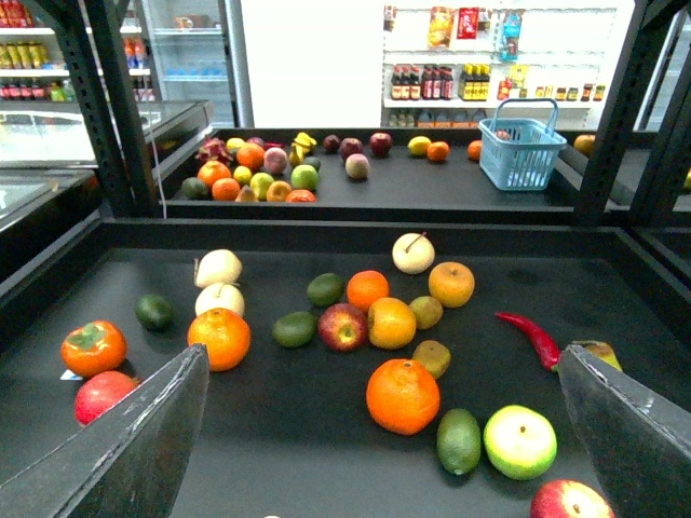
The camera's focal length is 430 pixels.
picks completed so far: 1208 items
What's the depth of the red chilli @ (531, 336) in this frame? -> 71.6cm
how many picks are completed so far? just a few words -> 1208 items
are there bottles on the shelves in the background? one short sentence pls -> Yes, there are bottles on the back shelves.
depth check: the blue basket @ (520, 152) vs the large orange @ (402, 395), which is farther -> The blue basket
Of the spot at (685, 400) and the spot at (310, 266), which is a longer way from the camera? -> The spot at (310, 266)
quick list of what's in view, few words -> assorted fruit, chilli pepper, blue basket, bottles, shelves
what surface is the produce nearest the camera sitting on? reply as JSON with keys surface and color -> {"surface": "flat display bin", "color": "black"}
